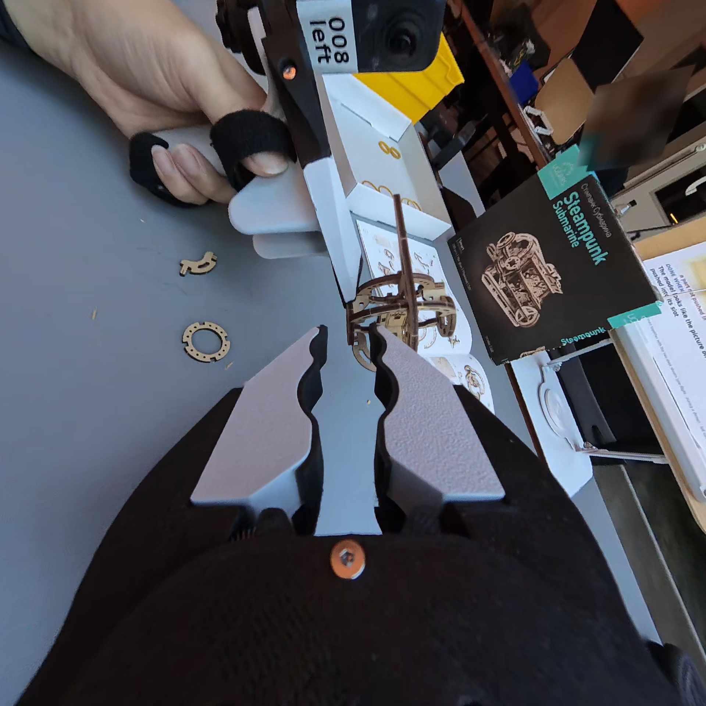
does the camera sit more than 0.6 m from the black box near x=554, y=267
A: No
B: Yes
A
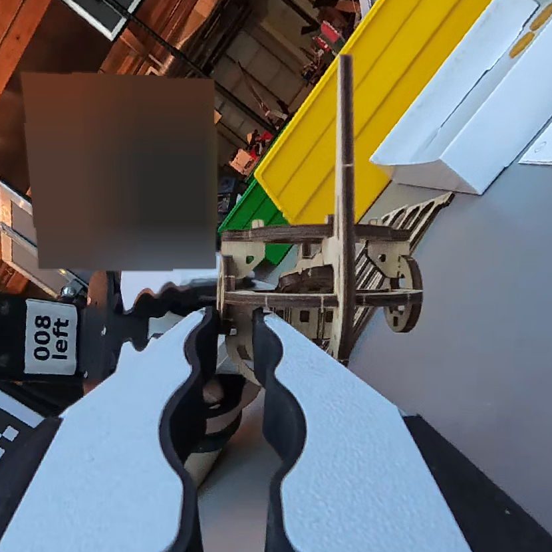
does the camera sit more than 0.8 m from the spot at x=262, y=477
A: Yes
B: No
B
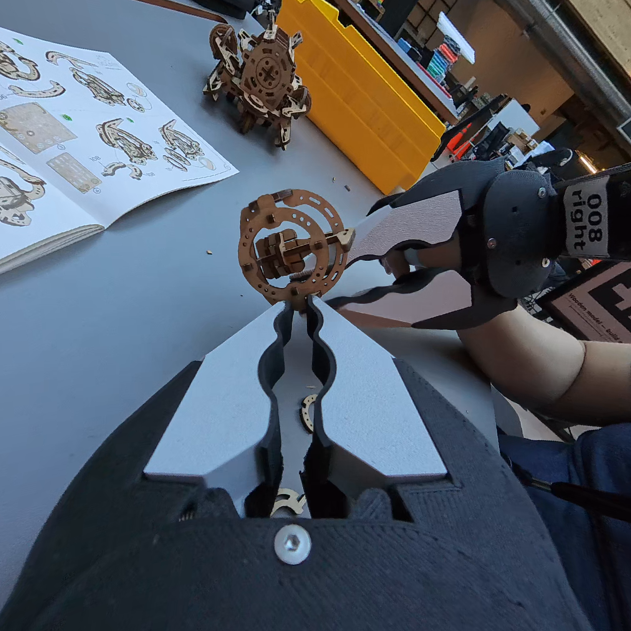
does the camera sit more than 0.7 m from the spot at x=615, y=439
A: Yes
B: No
B
